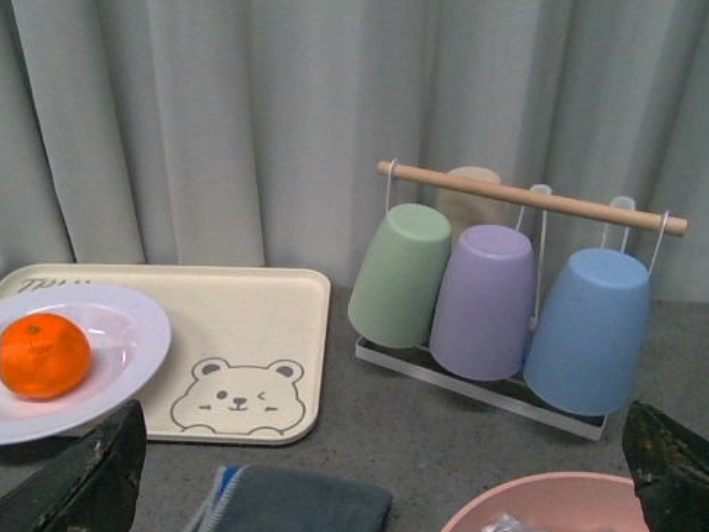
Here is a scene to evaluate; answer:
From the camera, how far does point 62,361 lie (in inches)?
18.99

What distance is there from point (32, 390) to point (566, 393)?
43.3 cm

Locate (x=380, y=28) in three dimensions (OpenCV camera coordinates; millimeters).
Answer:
(24, -221, 548)

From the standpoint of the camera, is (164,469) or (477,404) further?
(477,404)

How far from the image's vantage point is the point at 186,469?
0.441 meters

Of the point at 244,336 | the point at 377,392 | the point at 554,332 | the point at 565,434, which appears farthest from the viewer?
the point at 244,336

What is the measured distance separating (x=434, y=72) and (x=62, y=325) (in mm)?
438

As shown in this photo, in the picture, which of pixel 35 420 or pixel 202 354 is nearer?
pixel 35 420

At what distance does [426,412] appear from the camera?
0.505 metres

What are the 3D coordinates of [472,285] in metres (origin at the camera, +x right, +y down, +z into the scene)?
(0.087, 0.015, 0.437)

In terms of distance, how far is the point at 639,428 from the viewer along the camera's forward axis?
98mm

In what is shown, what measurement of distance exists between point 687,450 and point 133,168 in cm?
64.7

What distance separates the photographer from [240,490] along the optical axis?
1.306 ft

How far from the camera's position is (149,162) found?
636 millimetres

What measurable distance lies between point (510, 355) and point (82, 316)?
42.1 cm

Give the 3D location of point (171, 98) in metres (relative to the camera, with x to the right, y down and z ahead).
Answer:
(-0.179, -0.164, 0.565)

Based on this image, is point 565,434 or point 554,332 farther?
point 565,434

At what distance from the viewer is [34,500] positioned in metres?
0.071

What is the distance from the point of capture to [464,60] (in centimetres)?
59.3

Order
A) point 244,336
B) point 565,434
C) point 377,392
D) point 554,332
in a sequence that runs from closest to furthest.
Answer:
point 554,332
point 565,434
point 377,392
point 244,336

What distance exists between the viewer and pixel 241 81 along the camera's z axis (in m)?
0.578

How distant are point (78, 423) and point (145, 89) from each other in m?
0.344

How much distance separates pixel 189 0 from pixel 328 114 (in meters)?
0.166
